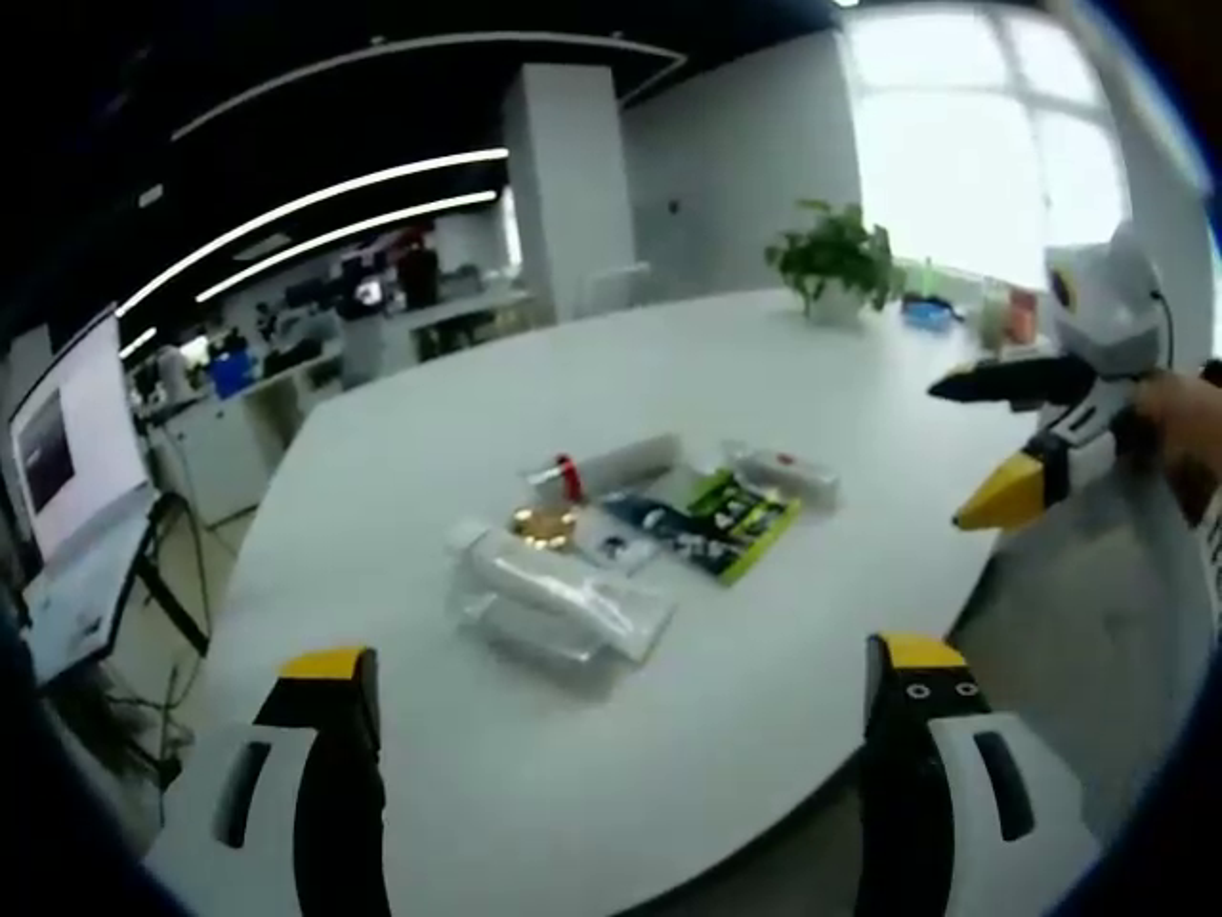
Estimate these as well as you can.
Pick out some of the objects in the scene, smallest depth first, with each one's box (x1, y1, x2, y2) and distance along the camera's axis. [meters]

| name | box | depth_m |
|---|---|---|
| clear plastic packet | [451, 522, 674, 665] | 0.257 |
| clear plastic packet | [724, 441, 840, 510] | 0.325 |
| clear plastic packet | [573, 506, 661, 575] | 0.335 |
| gold round object | [510, 508, 577, 550] | 0.358 |
| green potted plant | [766, 201, 903, 321] | 0.815 |

